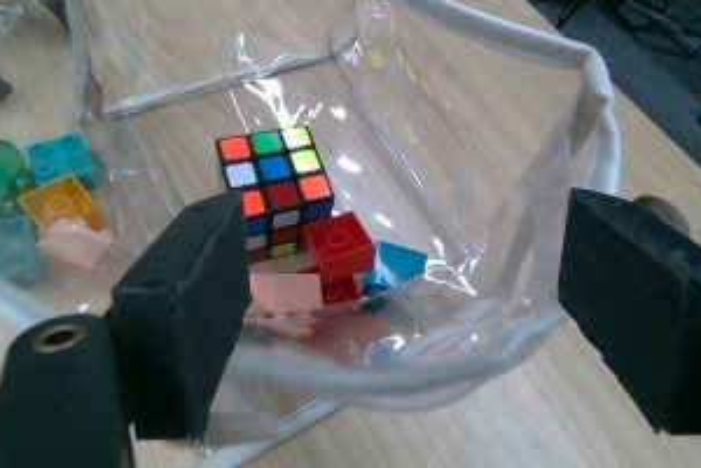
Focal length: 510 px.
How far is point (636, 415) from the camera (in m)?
0.30
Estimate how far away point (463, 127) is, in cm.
41.0
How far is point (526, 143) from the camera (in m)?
0.41
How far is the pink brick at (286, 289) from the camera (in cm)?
24.2
